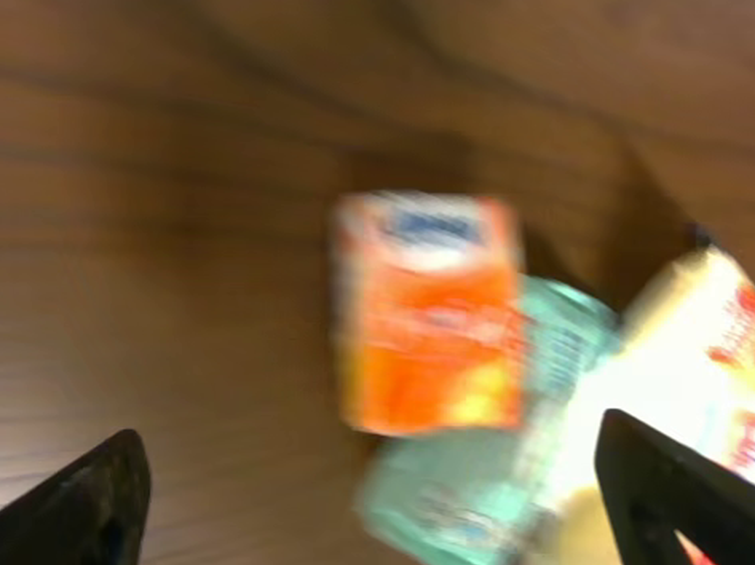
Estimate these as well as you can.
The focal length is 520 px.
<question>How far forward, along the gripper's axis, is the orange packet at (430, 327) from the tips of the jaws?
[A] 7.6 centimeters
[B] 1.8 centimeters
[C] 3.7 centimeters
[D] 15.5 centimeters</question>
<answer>A</answer>
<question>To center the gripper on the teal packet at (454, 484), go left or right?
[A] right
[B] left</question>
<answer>A</answer>
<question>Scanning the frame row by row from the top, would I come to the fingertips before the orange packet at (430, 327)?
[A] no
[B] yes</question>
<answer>A</answer>
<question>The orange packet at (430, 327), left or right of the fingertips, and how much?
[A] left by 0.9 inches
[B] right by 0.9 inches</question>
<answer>B</answer>
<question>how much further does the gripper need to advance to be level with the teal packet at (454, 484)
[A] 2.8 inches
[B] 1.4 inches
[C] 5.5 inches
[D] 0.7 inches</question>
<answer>A</answer>
